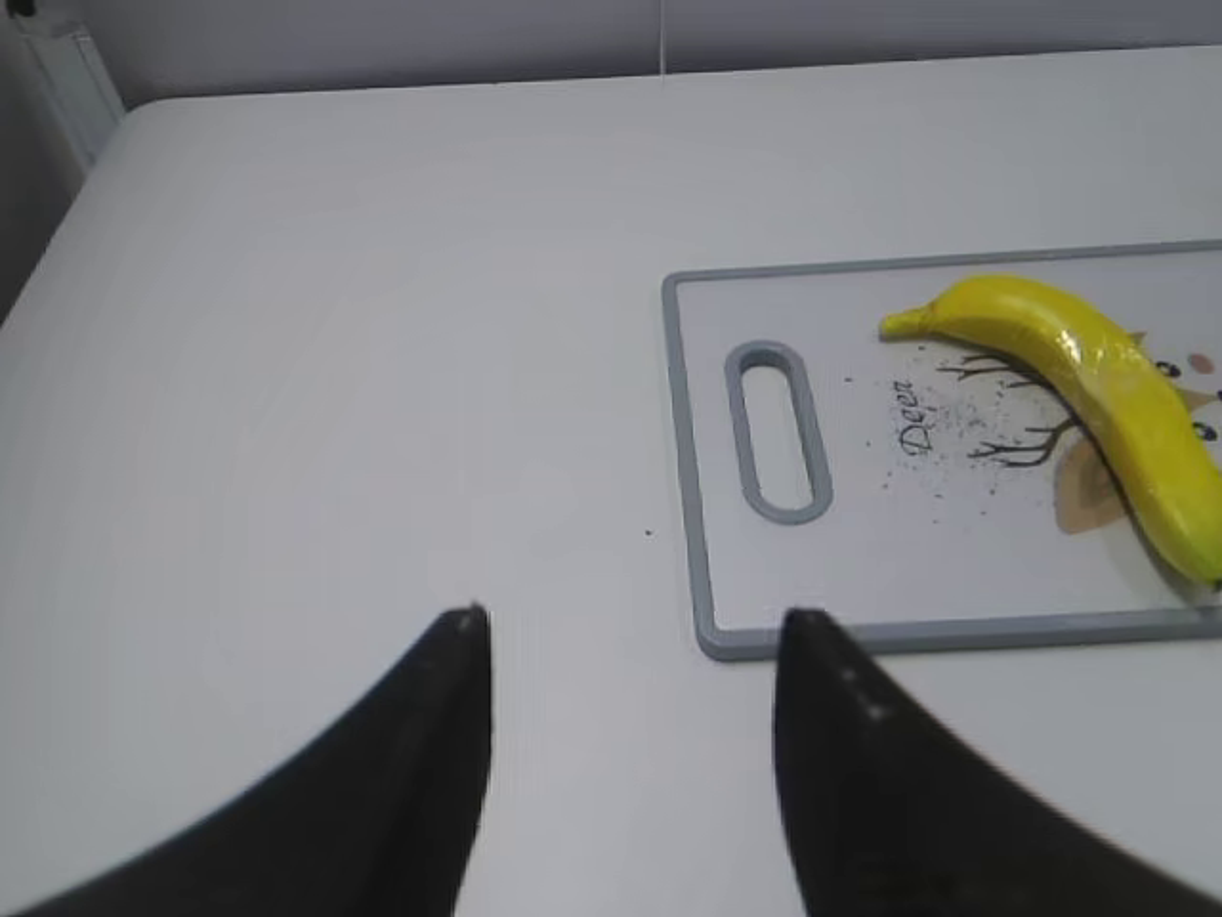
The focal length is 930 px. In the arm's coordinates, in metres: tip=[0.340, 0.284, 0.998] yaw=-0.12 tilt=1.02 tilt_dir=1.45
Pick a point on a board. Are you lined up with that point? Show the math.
Board: pixel (697, 556)
Going straight down, the gripper lands: below the image
Offset right in the image: about 0.033 m
Offset up in the image: about 0.158 m
Image right, in the arm's axes = (cos(yaw), sin(yaw)) = (cos(-0.12), sin(-0.12)) = (0.993, -0.120)
Image up, in the arm's axes = (-sin(yaw), cos(yaw)) = (0.120, 0.993)
Move = offset right * image right + offset up * image up = 0.033 * (0.993, -0.120) + 0.158 * (0.120, 0.993) = (0.052, 0.153) m
Target = tip + move = (0.340, 0.284) + (0.052, 0.153) = (0.392, 0.437) m
Distance to move = sqrt(0.052^2 + 0.153^2) = 0.162 m
Lined up (within 0.02 m)? 0.162 >= 0.02, so no
